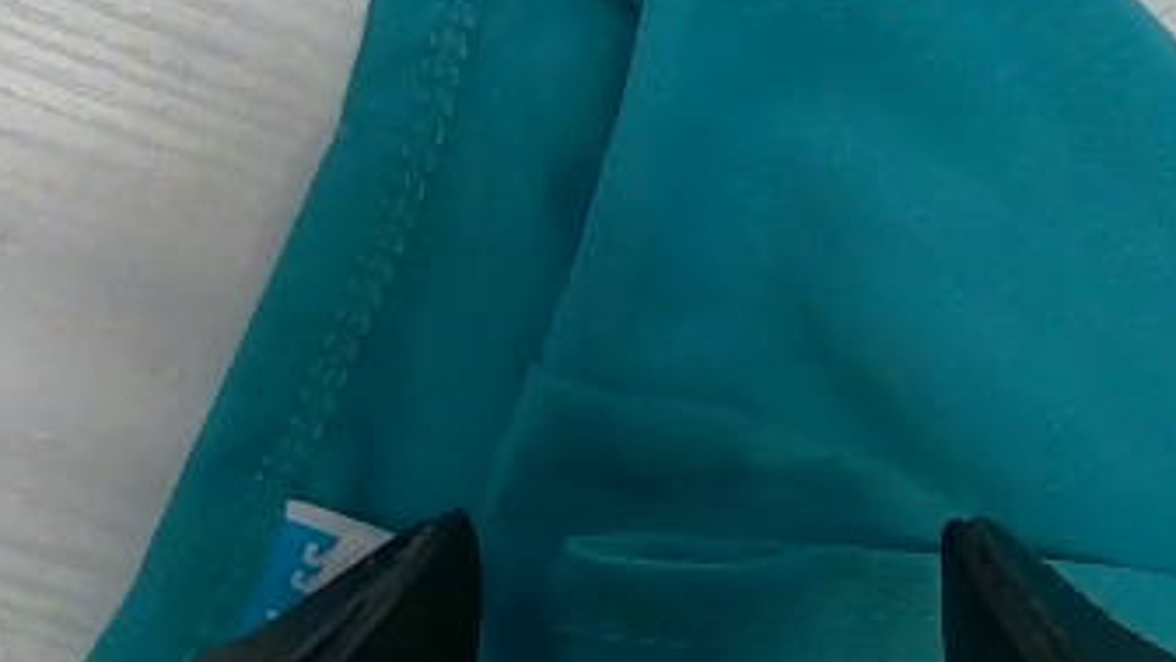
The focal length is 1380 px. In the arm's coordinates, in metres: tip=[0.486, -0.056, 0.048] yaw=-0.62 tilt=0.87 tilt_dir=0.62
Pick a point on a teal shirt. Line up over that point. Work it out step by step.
Teal shirt: pixel (1048, 334)
Going straight down, the gripper lands at: (706, 537)
Offset right in the picture ≈ 0.047 m
Offset up in the picture ≈ 0.022 m
Picture right, in the arm's axes = (cos(yaw), sin(yaw)) = (cos(-0.62), sin(-0.62)) = (0.814, -0.581)
Picture up, in the arm's axes = (-sin(yaw), cos(yaw)) = (0.581, 0.814)
Move = offset right · picture right + offset up · picture up = 0.047 · (0.814, -0.581) + 0.022 · (0.581, 0.814) = (0.051, -0.009) m
Target = tip + move = (0.486, -0.056) + (0.051, -0.009) = (0.537, -0.065) m
Length of the move = √(0.051² + (-0.009)²) = 0.052 m
Lined up to begin with (within 0.02 m)? 0.052 ≥ 0.02, so no
